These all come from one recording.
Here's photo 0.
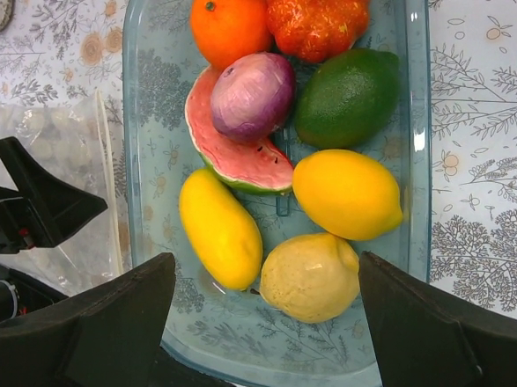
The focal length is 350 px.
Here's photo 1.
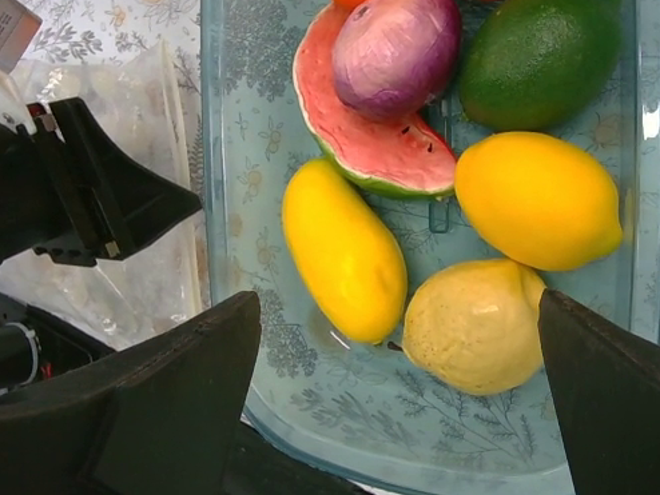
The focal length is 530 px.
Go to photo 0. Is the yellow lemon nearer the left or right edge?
right

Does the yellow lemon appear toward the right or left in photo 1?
right

